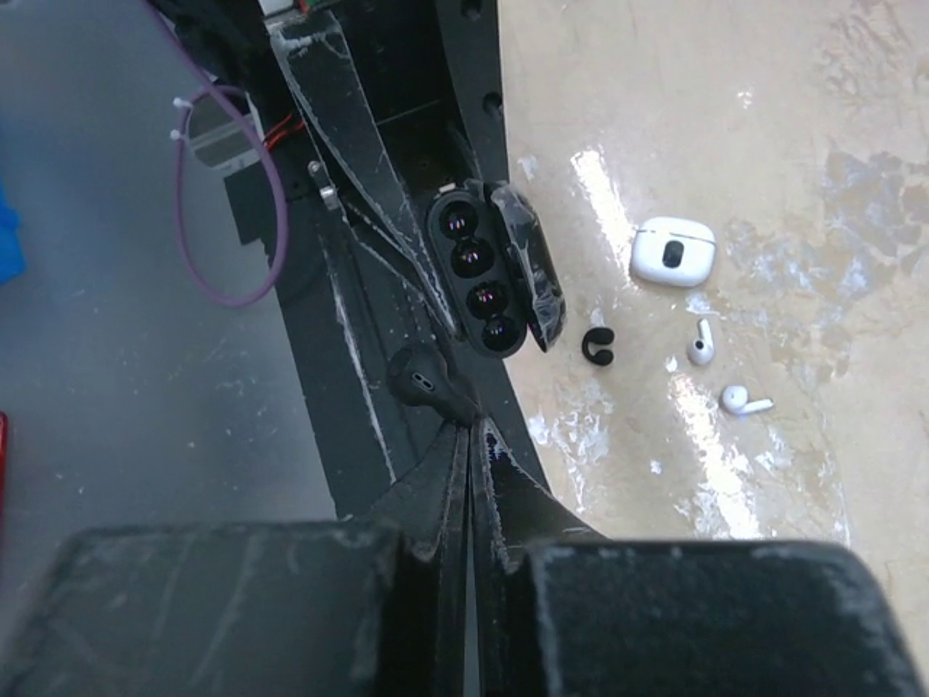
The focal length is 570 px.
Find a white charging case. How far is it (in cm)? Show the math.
Position in the image: (672, 247)
Edges: (633, 244), (713, 258)
Apparent span = √((713 − 633)² + (258 − 244)²) = 81 px
Physical span ≈ 5.3 cm
Distance = focal length × physical span / apparent span = 570 × 5.3 / 81 = 37.3 cm
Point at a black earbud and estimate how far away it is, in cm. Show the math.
Position in the image: (421, 381)
Edges: (397, 353), (468, 425)
Apparent span = √((468 − 397)² + (425 − 353)²) = 101 px
Physical span ≈ 2.5 cm
Distance = focal length × physical span / apparent span = 570 × 2.5 / 101 = 14.1 cm
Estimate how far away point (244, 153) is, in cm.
47.6
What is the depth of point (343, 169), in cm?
20.4
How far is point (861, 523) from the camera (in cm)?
34.9
